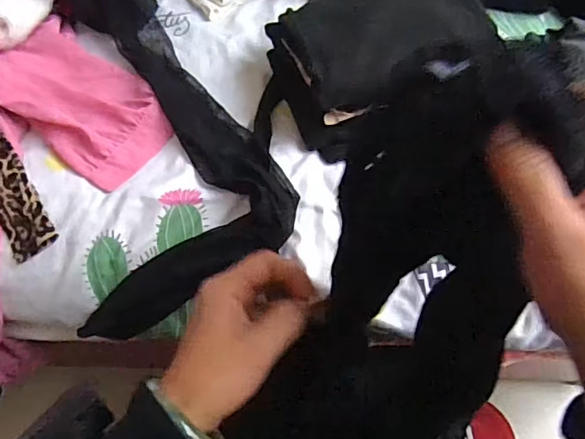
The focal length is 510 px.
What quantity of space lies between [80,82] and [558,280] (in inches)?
20.26

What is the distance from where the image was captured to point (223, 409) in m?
0.307

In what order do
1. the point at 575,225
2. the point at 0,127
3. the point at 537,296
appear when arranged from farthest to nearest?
1. the point at 0,127
2. the point at 537,296
3. the point at 575,225

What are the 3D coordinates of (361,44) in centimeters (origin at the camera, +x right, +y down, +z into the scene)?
(6.3, -16.0, 46.1)

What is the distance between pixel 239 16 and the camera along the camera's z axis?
24.31 inches

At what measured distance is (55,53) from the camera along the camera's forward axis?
0.585 m

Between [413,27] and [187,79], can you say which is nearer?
[413,27]

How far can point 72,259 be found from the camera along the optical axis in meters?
0.475

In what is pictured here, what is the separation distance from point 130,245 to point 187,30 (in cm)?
29.0

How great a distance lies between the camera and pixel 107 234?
47.1 cm

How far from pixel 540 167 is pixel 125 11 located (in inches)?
21.10

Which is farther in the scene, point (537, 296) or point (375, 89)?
point (375, 89)

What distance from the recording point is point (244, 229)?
0.452m

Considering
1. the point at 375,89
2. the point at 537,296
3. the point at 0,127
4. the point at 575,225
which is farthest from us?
the point at 0,127

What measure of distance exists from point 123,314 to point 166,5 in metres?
0.397

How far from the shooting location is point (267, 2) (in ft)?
2.068

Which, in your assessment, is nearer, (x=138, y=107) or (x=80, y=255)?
(x=80, y=255)

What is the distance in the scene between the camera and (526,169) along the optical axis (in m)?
0.220

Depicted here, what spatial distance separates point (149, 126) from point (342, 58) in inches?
8.33

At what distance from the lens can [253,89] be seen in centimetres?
56.1

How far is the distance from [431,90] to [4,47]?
459mm

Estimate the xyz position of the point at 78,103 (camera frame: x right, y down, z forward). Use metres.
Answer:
(-0.226, -0.123, 0.534)

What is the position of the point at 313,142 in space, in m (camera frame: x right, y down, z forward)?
(0.020, -0.074, 0.485)
